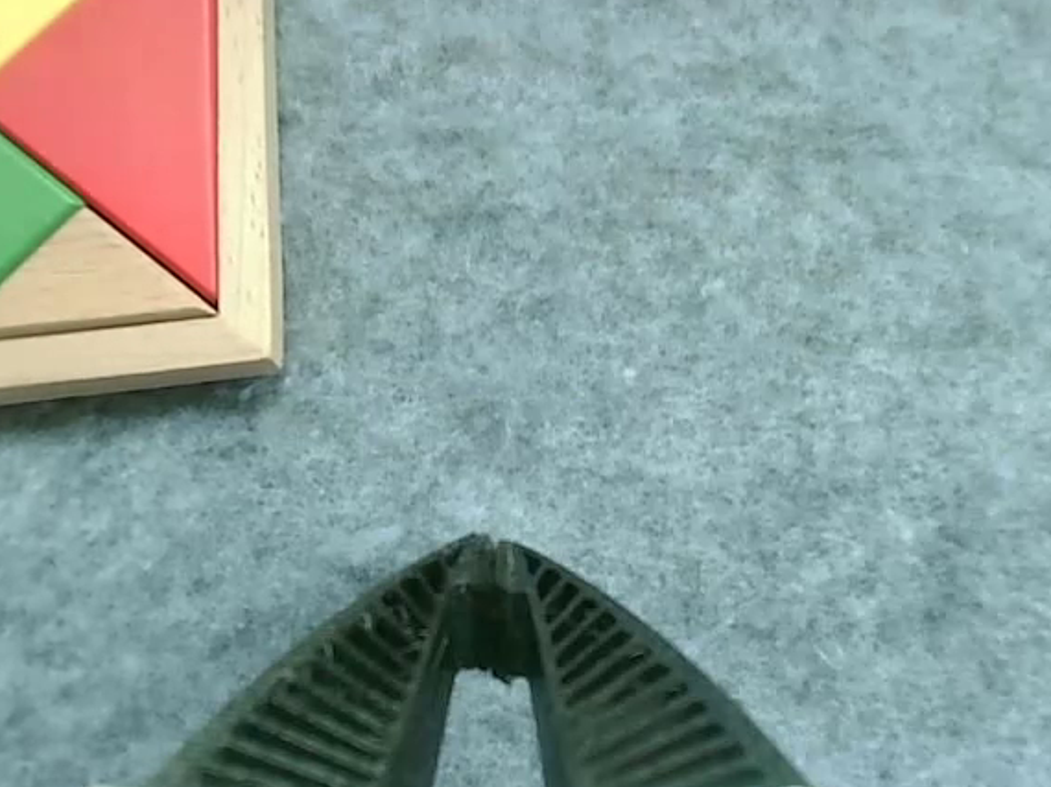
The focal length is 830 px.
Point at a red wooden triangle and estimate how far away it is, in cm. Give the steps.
Location: (109, 96)
Edge pixels: (4, 130), (214, 130)
Span in the image = 214 - 4 = 210 px
Actual span: about 4.0 cm
Distance = focal length * actual span / span in the image = 830 * 4.0 / 210 = 15.8 cm
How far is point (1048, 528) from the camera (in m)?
0.151
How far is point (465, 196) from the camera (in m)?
0.170
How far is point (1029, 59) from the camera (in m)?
0.181
